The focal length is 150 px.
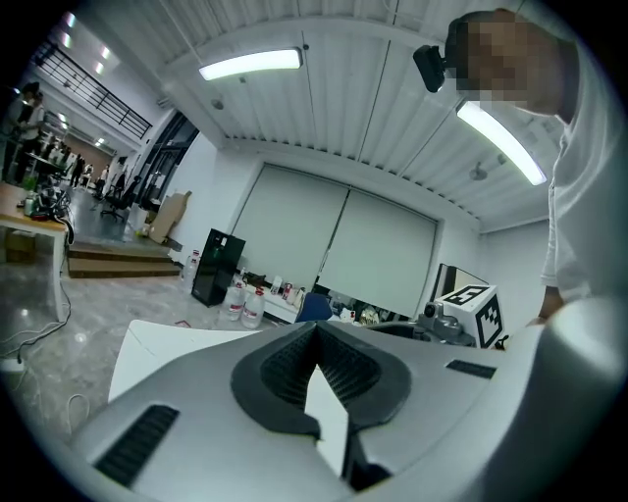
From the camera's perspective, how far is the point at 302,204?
8.605 feet

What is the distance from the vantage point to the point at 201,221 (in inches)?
99.60

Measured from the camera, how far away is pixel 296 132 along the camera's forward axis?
6.792 ft

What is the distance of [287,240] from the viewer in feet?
8.432

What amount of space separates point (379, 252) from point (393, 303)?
3.107 feet

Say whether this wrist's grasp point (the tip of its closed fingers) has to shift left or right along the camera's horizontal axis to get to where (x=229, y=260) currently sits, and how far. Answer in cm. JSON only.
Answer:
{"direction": "left", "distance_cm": 124.9}

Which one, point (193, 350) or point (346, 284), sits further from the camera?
point (346, 284)

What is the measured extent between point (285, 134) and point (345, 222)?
189.3cm

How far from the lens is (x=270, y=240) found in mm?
2582

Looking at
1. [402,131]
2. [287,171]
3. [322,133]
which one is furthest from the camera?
[287,171]

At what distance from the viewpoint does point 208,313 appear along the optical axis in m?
1.649

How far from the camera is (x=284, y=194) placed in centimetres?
266.2

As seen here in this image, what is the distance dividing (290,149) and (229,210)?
1.616 meters

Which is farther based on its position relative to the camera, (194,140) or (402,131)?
(194,140)

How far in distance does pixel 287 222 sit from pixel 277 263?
759 millimetres

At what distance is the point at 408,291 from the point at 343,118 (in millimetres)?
2893

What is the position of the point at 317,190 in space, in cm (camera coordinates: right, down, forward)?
(4.8, -108.8, 263.7)

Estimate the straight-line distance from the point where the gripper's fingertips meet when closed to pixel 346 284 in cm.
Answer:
247.4

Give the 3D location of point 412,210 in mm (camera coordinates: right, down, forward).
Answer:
(1838, -734, 2448)

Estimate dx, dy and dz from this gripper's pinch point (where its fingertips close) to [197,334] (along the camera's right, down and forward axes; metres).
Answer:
(-0.470, 0.286, 0.336)

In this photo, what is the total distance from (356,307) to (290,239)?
1.703 metres

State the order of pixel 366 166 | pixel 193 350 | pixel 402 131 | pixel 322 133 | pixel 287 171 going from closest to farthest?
pixel 193 350 < pixel 402 131 < pixel 322 133 < pixel 366 166 < pixel 287 171

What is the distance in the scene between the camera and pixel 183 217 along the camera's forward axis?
8.438ft

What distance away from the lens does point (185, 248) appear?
248.7 centimetres

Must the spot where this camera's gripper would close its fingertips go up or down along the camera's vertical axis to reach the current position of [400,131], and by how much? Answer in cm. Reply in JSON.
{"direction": "up", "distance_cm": 151.0}

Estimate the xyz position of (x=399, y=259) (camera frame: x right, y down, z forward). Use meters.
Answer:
(1.504, 0.180, 2.411)

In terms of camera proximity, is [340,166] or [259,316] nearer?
[259,316]
